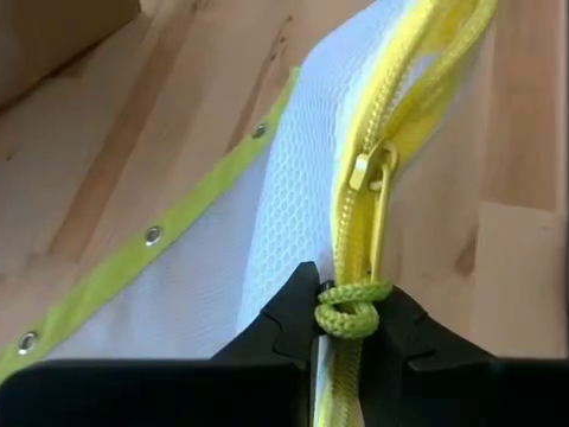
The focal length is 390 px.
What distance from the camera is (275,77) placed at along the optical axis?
1.085ft

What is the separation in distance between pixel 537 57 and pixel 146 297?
1.140 ft

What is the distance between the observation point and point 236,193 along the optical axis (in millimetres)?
286

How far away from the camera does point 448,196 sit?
0.263m

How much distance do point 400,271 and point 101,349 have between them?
202 mm

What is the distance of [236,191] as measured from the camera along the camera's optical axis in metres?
0.287

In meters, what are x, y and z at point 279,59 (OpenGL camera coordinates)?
(-0.005, 0.135, -0.338)

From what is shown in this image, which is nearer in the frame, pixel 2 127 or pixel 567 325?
pixel 567 325

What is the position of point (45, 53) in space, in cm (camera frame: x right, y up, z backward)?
(-21.9, 14.6, -35.4)

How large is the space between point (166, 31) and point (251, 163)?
0.183 meters

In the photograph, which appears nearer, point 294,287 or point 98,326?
point 294,287

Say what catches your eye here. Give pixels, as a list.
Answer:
- knotted yellow cord (347, 311)

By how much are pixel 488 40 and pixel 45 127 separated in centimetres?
39.0

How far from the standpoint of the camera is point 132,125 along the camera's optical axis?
33.3cm

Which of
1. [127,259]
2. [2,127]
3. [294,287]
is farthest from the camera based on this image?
[2,127]

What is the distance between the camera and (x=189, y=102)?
0.334m

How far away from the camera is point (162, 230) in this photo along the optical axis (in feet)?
0.934

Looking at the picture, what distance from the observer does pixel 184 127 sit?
323 mm
